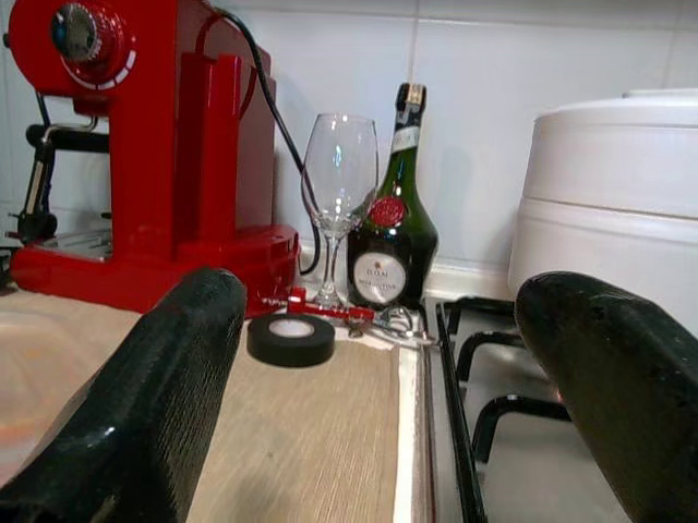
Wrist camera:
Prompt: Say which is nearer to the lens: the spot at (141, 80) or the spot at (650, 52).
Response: spot at (141, 80)

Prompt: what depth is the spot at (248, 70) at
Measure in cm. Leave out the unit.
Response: 42.3

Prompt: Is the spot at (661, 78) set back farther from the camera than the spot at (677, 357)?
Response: yes

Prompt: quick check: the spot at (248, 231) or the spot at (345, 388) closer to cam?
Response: spot at (345, 388)

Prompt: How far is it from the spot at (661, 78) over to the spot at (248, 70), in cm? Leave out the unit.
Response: 45.8

